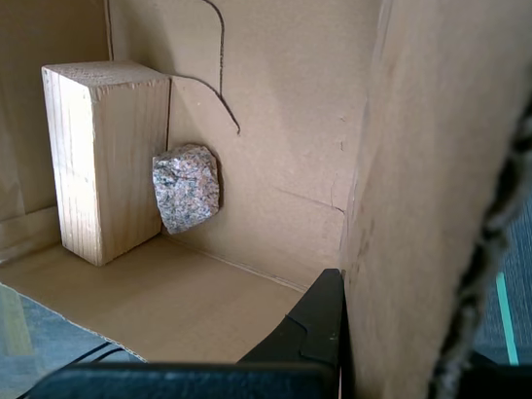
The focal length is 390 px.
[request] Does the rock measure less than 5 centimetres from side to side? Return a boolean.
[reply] True
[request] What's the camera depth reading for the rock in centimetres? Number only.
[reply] 23.7
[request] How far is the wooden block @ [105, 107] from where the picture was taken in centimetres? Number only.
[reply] 20.0
